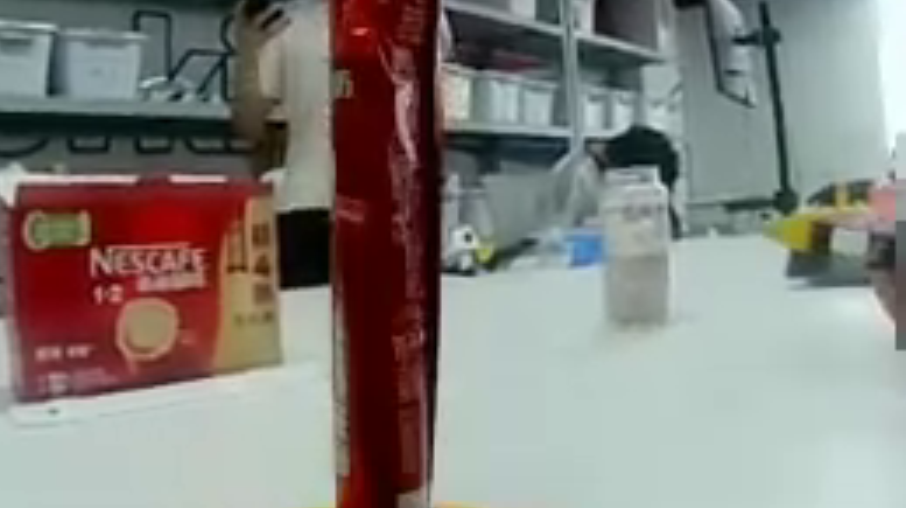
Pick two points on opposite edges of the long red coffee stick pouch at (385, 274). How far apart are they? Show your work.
Real size ≈ 1.3 cm
Edges: (332, 275), (434, 274)
Apparent size = sqrt((434 - 332)^2 + (275 - 274)^2) = 102 px
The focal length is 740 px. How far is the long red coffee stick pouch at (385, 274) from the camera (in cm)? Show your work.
Depth = focal length * real size / apparent size = 740 * 1.3 / 102 = 9.4 cm
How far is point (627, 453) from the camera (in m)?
0.368
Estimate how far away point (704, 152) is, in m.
5.011
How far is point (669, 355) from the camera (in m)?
0.594
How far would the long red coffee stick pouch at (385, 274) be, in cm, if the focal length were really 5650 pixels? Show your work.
Depth = focal length * real size / apparent size = 5650 * 1.3 / 102 = 72.0 cm
